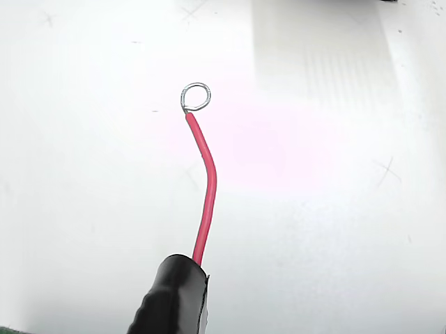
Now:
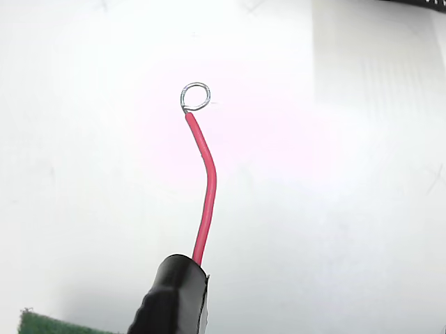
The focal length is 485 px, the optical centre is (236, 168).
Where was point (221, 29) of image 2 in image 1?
[161, 33]
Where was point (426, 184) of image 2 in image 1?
[374, 176]
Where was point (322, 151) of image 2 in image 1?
[264, 149]
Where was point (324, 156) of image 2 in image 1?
[266, 155]
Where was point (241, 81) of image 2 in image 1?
[181, 84]
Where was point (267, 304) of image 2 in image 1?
[215, 306]
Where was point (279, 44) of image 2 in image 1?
[219, 44]
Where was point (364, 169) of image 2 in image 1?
[308, 165]
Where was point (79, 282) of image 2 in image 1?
[34, 292]
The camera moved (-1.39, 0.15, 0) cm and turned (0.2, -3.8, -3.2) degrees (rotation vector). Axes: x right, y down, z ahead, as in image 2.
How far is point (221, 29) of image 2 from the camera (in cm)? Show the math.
In image 1: (161, 33)
Lens distortion: too large to triangulate
Depth ~ 29.9 cm
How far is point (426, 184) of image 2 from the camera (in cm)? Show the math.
In image 1: (374, 176)
Lens distortion: too large to triangulate
Depth ~ 24.7 cm
